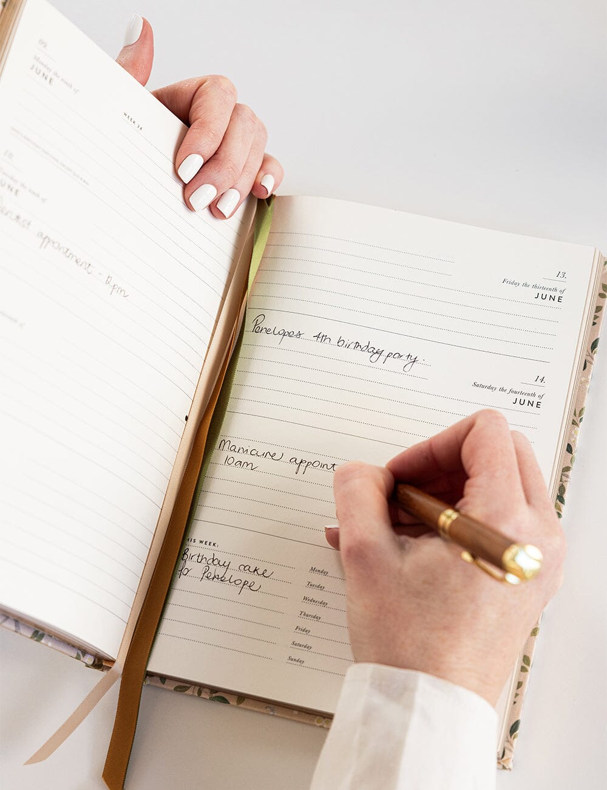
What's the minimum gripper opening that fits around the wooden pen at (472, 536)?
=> 14mm
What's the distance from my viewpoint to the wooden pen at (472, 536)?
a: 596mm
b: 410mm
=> b
